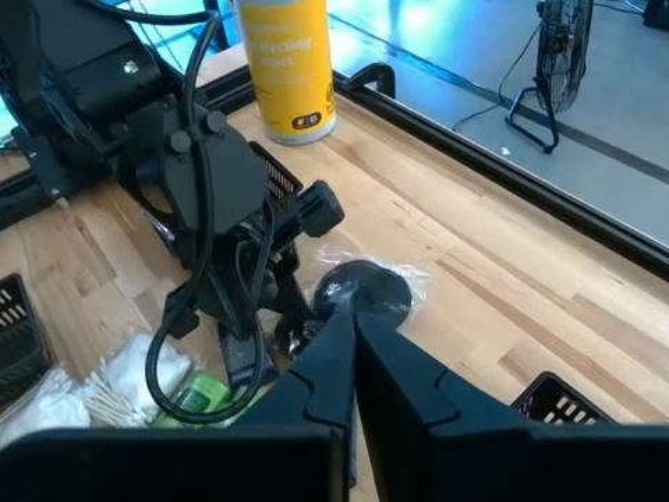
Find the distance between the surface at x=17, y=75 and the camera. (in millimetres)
Roughly 477 mm

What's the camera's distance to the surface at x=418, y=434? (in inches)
Roughly 2.4 in

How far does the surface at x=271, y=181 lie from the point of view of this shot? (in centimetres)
Roughly 54.0 cm

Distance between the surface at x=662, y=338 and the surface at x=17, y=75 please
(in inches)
Roughly 27.3 in

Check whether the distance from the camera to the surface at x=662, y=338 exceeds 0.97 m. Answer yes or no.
No

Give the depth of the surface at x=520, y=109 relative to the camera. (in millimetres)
Roughly 2100 mm

